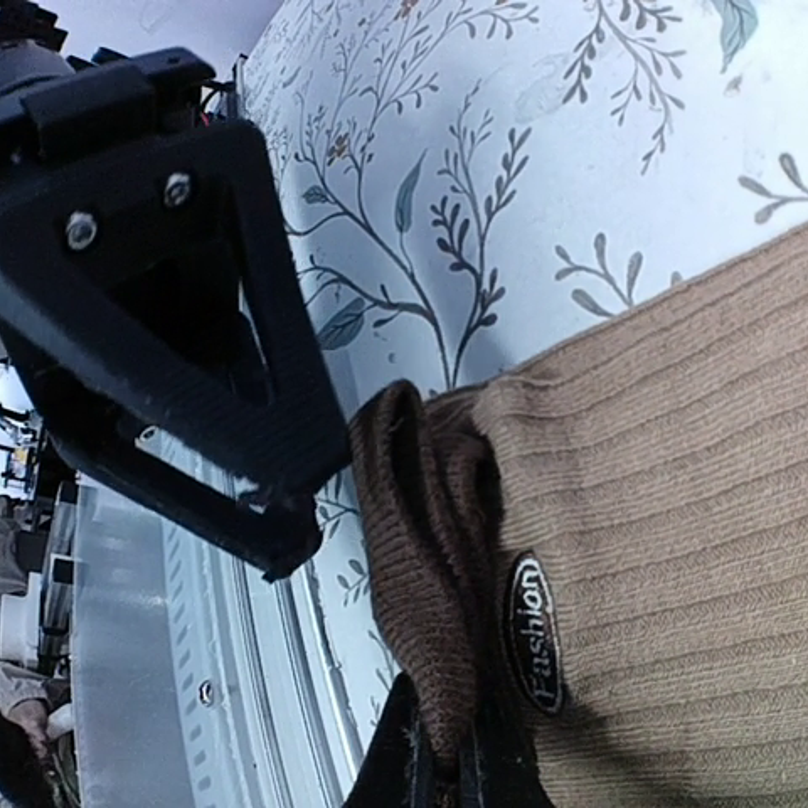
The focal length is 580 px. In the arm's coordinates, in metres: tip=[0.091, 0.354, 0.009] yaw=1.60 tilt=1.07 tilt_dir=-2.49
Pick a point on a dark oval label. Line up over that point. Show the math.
Dark oval label: pixel (532, 643)
Where the gripper would land: (486, 688)
Error right in the image ≈ 0.014 m
Error up in the image ≈ 0.009 m
Image right, in the arm's axes = (cos(yaw), sin(yaw)) = (cos(1.60), sin(1.60)) = (-0.029, 1.000)
Image up, in the arm's axes = (-sin(yaw), cos(yaw)) = (-1.000, -0.029)
Move = error right · image right + error up · image up = 0.014 · (-0.029, 1.000) + 0.009 · (-1.000, -0.029) = (-0.009, 0.014) m
Target = tip + move = (0.091, 0.354) + (-0.009, 0.014) = (0.082, 0.368) m
Distance to move = √((-0.009)² + 0.014²) = 0.017 m
Lined up to begin with (within 0.02 m)? 0.017 < 0.02, so yes
